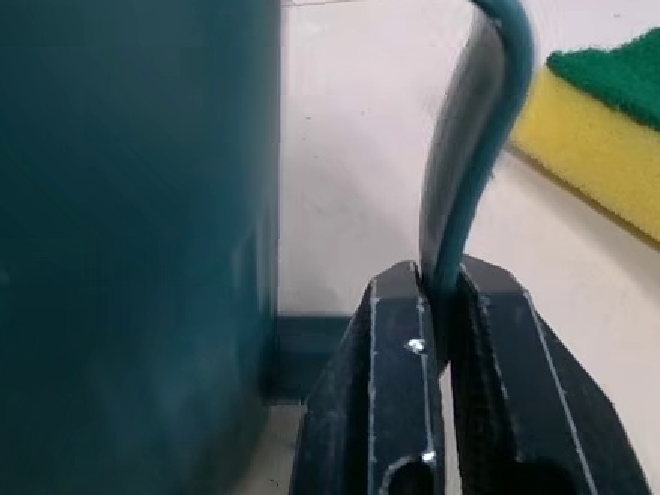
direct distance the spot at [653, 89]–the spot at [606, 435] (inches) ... 5.7
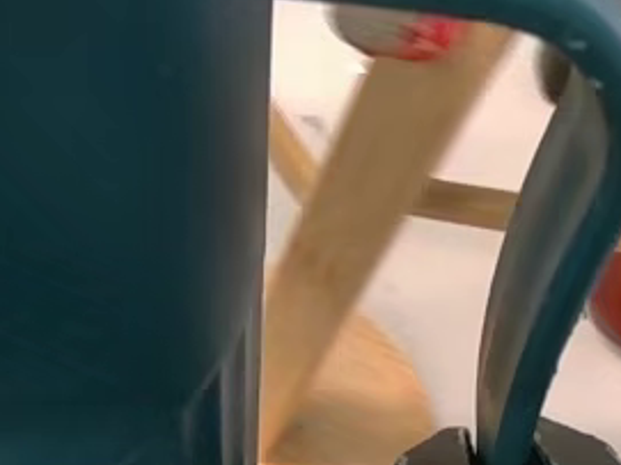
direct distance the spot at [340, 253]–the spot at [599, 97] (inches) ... 5.4
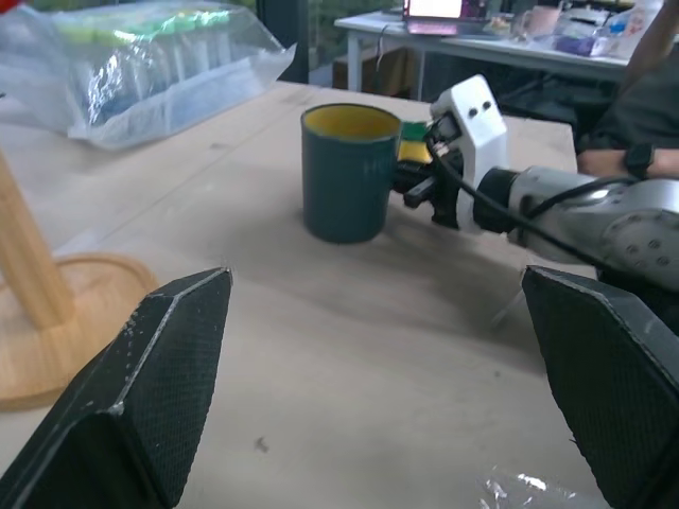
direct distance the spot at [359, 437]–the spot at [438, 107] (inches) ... 8.8
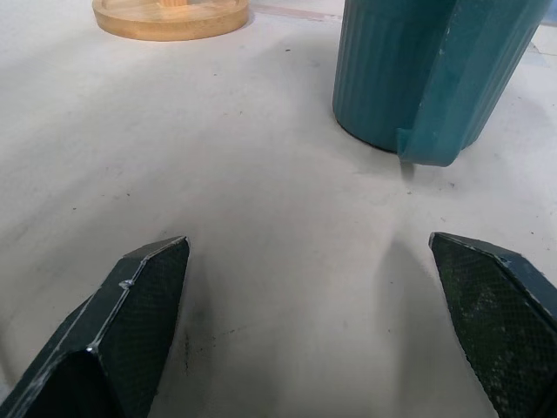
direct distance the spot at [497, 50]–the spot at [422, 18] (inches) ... 1.0
